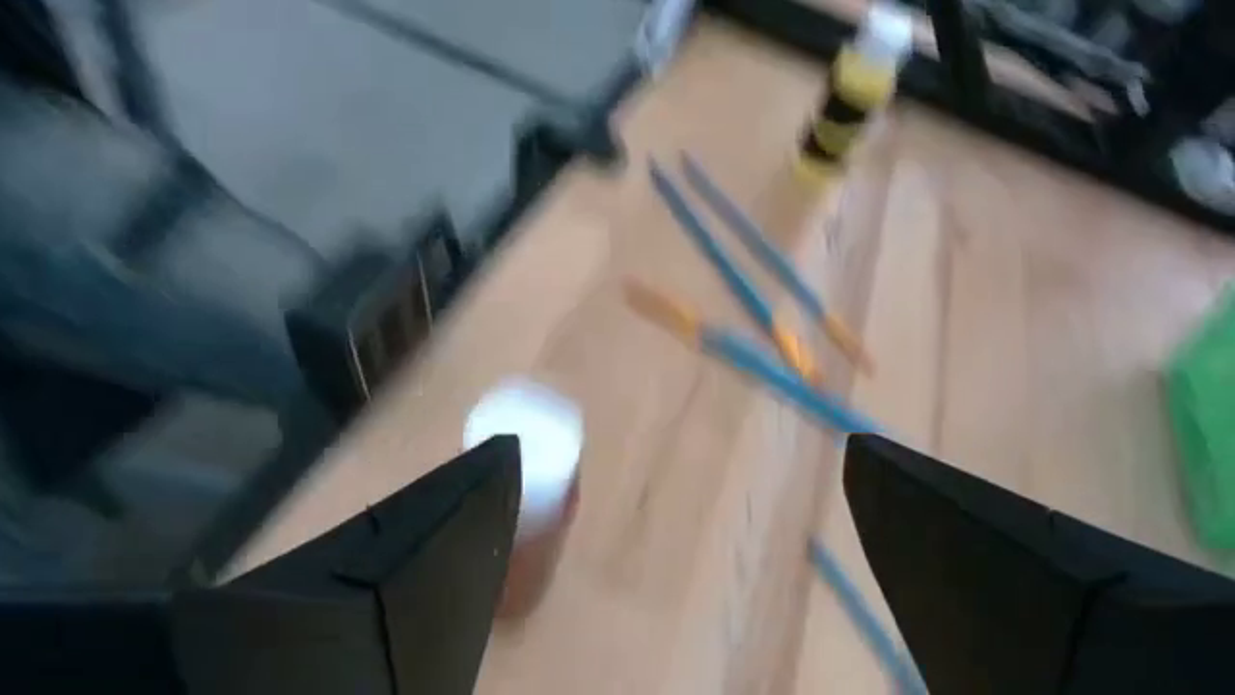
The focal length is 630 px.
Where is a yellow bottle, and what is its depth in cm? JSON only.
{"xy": [869, 64], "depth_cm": 34.8}
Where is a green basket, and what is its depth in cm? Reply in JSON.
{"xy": [1203, 360], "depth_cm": 33.2}
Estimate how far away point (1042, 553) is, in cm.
6.4
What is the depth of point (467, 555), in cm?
8.0
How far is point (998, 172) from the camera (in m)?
0.466
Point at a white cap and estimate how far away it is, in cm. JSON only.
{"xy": [525, 412], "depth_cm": 15.1}
